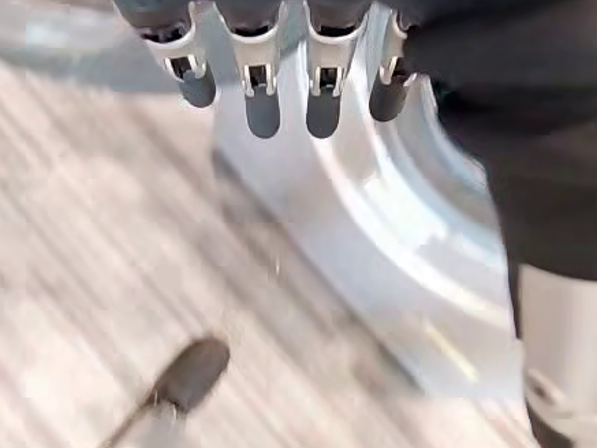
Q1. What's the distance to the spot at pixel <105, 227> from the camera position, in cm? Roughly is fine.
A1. 60 cm

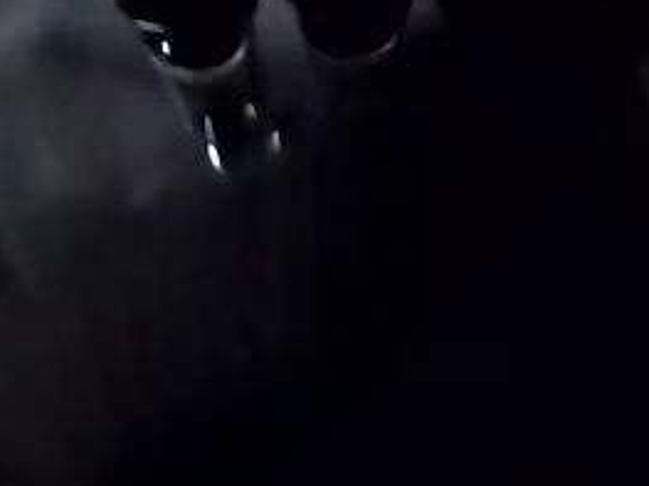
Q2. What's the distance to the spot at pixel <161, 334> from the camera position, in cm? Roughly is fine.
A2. 10 cm

